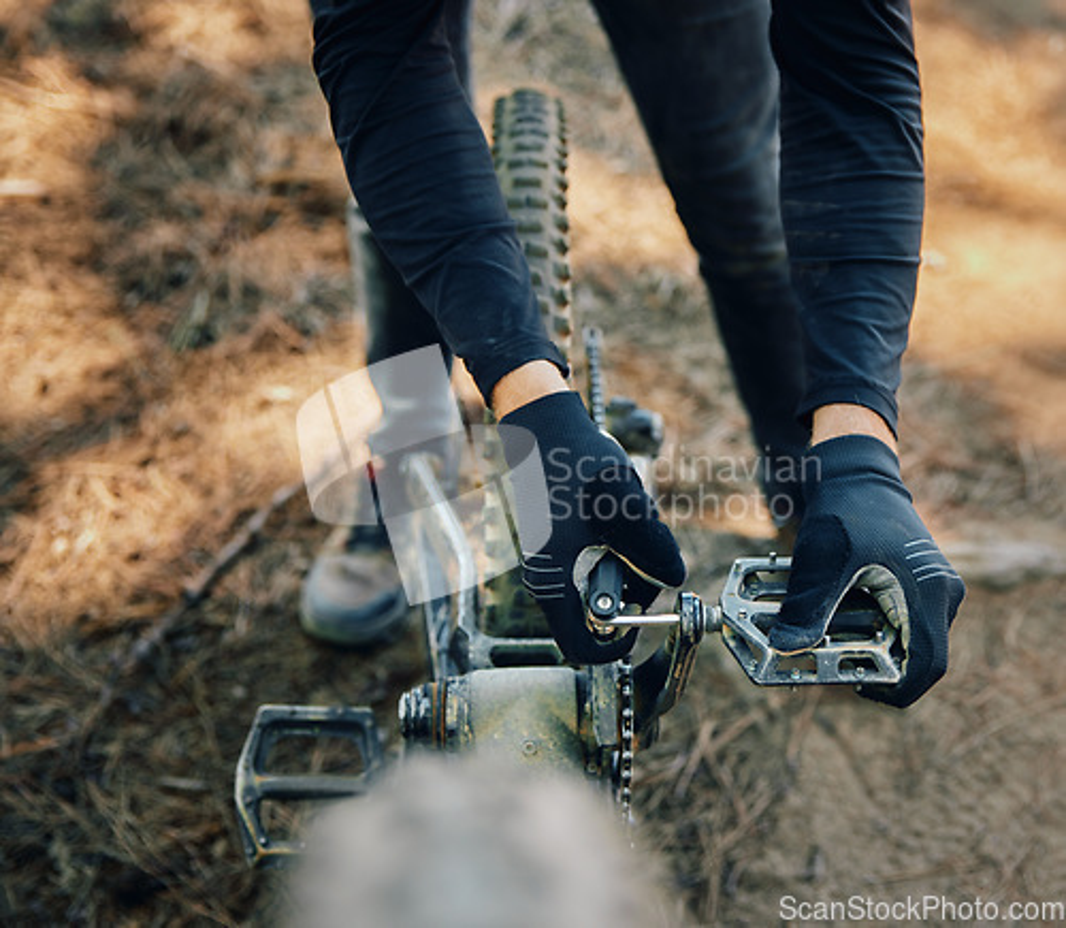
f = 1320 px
How long is it, the metal pedal platform located at <819, 664> in cm? Leave out the unit.

11.9

More than 20cm wide: is that true of the black glove located at <580, 519>?

no

Am I right that the hiking shoe located at <354, 589> is wider than 8cm?

yes

From the camera's point of view, is the black glove located at <580, 519> or the fallen twig located at <182, 609> farther away?

fallen twig

